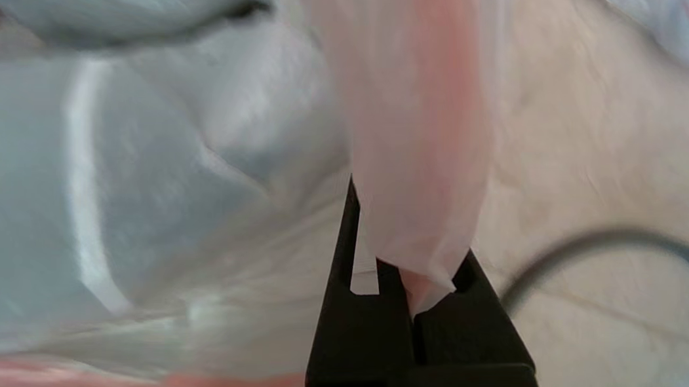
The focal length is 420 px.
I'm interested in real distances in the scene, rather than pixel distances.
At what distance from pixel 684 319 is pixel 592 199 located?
15.1 cm

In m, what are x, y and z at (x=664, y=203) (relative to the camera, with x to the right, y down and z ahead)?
(0.286, 0.009, 0.368)

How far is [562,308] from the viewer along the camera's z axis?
0.39 m

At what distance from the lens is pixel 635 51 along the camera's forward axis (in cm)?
34.2

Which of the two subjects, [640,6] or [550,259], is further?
[550,259]

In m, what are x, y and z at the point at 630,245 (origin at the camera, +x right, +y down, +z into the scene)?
(0.259, 0.047, 0.374)

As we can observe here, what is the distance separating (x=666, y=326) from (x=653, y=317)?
1.6 cm

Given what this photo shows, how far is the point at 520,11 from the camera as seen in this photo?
1.110 feet

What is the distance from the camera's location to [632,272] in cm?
38.0

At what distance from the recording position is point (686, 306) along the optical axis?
1.265 ft

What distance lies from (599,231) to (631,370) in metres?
0.14

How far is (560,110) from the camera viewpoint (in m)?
0.35

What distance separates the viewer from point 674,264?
1.239 ft

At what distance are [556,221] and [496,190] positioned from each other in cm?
6.2

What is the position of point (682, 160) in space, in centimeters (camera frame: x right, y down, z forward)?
(29.8, -2.9, 36.0)

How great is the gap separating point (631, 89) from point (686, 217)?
12.9cm

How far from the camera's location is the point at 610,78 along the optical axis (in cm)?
34.7

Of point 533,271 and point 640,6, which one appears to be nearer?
point 640,6

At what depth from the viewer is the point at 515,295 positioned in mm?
386

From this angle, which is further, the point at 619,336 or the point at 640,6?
the point at 619,336

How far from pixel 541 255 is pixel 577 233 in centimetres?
3.8
